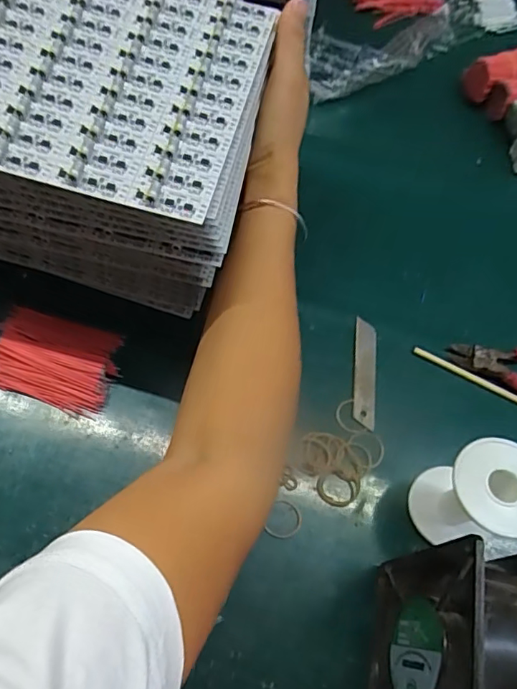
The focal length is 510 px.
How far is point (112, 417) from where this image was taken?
0.387 metres

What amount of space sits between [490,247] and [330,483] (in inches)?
11.36

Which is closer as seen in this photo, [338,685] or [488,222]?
[338,685]

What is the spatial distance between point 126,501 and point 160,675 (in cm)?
9.4

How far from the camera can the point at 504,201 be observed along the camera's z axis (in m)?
0.566

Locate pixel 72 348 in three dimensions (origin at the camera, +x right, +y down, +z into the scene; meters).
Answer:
(-0.151, 0.009, 0.395)

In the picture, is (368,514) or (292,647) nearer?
(292,647)

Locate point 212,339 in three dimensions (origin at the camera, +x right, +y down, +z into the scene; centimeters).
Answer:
(-3.3, 0.3, 33.5)

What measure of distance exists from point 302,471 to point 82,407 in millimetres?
178

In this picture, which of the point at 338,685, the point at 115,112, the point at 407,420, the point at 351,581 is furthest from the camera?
the point at 407,420

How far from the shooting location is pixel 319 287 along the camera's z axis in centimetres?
48.3

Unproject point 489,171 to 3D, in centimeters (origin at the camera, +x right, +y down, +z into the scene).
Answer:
(21.6, -15.4, 58.5)

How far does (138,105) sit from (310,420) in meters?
0.250

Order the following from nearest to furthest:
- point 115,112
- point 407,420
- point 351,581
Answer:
1. point 115,112
2. point 351,581
3. point 407,420

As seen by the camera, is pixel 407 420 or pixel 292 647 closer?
pixel 292 647

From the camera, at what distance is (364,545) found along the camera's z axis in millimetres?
366

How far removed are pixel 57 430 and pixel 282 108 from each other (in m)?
0.289

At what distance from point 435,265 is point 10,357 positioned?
379 millimetres

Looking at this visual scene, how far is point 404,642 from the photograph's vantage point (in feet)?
0.964

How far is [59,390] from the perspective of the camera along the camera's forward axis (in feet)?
1.254

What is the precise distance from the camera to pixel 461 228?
1.777 feet

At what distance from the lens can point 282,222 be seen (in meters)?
0.390

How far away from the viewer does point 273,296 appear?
0.360 metres
